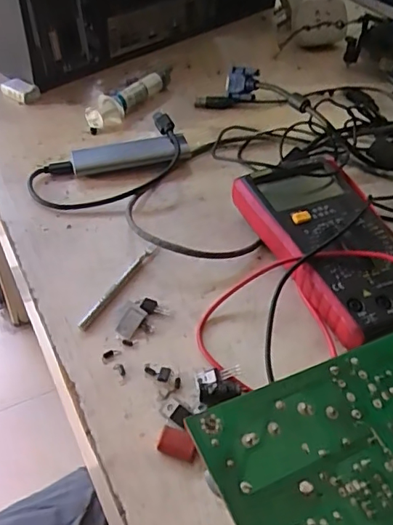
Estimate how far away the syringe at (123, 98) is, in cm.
54.7
